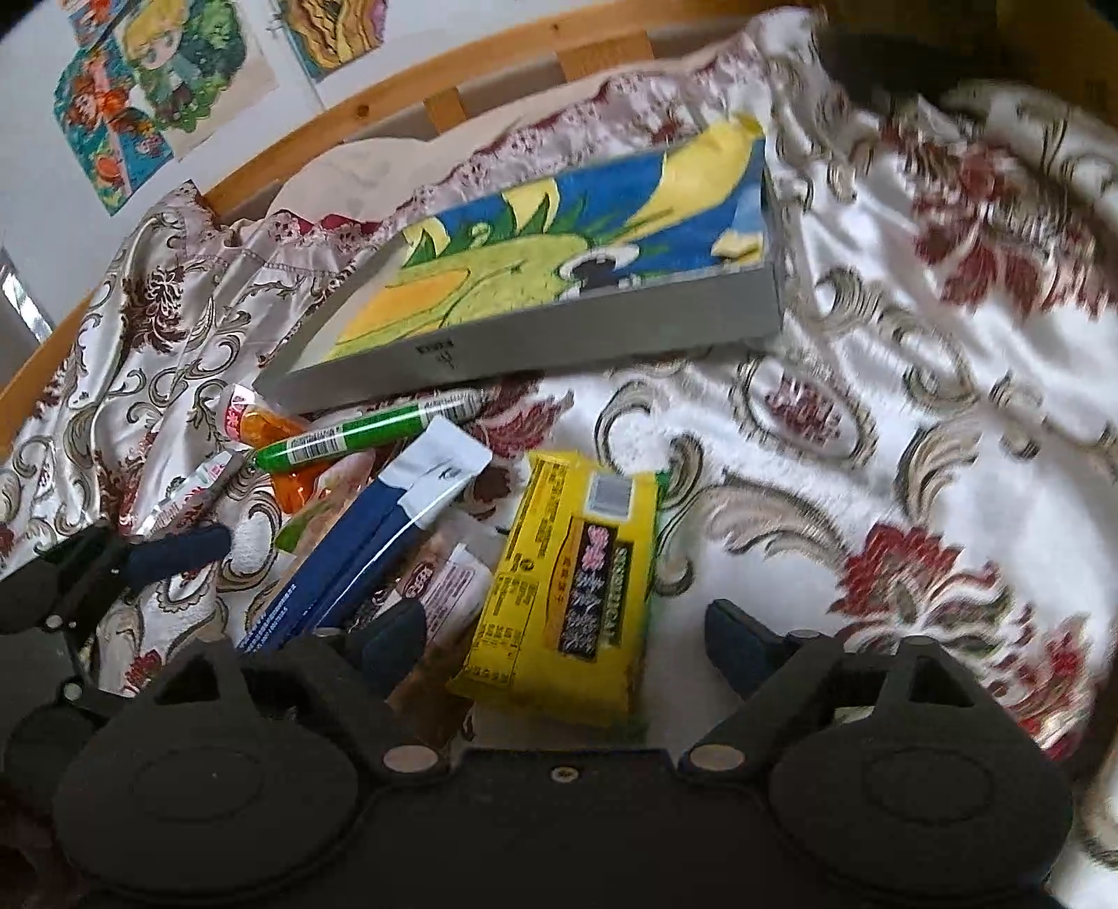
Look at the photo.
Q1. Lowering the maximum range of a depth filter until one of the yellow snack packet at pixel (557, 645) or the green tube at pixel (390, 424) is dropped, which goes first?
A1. The green tube.

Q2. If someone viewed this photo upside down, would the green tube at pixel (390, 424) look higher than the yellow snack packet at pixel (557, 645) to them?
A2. No.

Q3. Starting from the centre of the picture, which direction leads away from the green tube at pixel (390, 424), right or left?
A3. Right.

